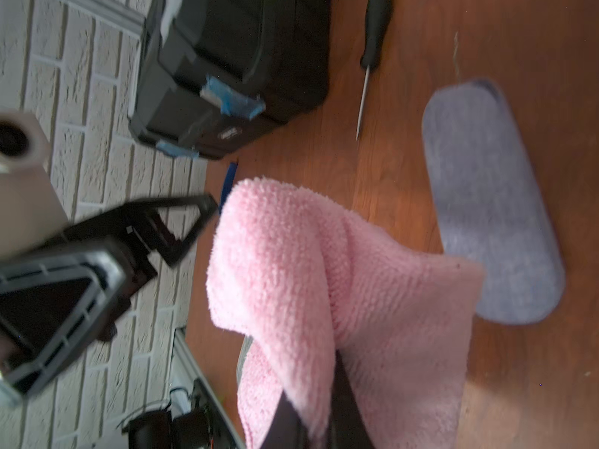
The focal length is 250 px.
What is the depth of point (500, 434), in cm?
18.0
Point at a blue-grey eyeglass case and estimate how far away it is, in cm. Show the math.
Pixel: (489, 202)
Opposite edges: (445, 87), (528, 323)
Size in pixels = √((528 − 445)² + (323 − 87)²) = 250 px
True size ≈ 16.5 cm
Depth = focal length × true size ÷ size in pixels = 250 × 16.5 ÷ 250 = 16.5 cm
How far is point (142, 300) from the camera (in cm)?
65.2
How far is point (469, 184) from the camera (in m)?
0.175
